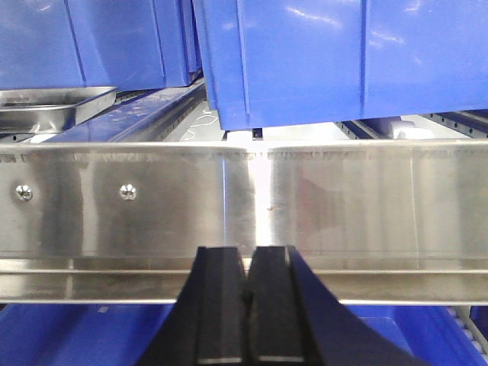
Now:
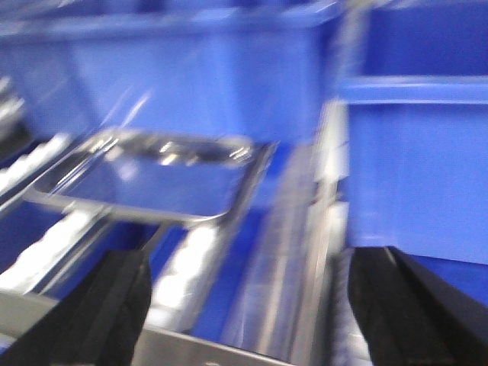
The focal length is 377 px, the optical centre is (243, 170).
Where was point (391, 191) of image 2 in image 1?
[251, 38]
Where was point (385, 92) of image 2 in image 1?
out of view
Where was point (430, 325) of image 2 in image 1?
on the gripper
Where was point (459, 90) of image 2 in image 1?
out of view
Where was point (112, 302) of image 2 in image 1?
on the gripper
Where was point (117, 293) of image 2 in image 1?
on the gripper
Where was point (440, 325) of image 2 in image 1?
on the gripper
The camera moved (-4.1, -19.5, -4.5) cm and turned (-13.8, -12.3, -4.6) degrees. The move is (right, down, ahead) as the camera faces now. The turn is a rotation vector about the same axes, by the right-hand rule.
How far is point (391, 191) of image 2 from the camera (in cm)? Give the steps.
Same point in image 1: (251, 38)
Lens distortion: small
With the camera's turn undone = (251, 38) rotated by (13.8, 12.3, 4.6) degrees = (357, -78)
Parallax in y = -78 − 191 = -269 px
Pixels from centre = -78 − 170 = -248 px
Depth = (focal length × move down − pixels from centre × move ahead) / parallax = (377 × (-19.5) − (-248) × (-4.5)) / (-269) = (-7351.5 − 1116) / (-269) = -8467.5 / (-269) = 31.5 cm
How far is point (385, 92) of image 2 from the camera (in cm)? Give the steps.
Same point in image 1: out of view, so can't triangulate
Depth ≈ 25.9 cm
